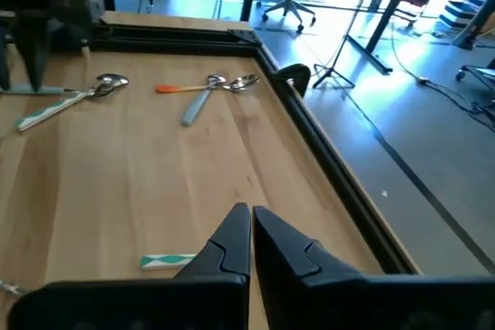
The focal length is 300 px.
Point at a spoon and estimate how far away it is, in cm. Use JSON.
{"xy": [110, 81], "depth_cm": 44.9}
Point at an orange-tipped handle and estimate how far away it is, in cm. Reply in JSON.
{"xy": [163, 88], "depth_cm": 46.8}
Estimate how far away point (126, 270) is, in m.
0.27
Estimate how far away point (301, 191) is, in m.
0.37
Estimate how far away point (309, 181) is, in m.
0.38
